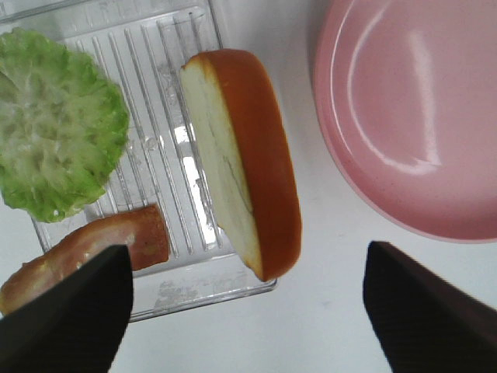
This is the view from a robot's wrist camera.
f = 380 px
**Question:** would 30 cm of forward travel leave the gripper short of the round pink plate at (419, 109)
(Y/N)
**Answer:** N.

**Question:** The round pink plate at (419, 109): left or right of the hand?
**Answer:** right

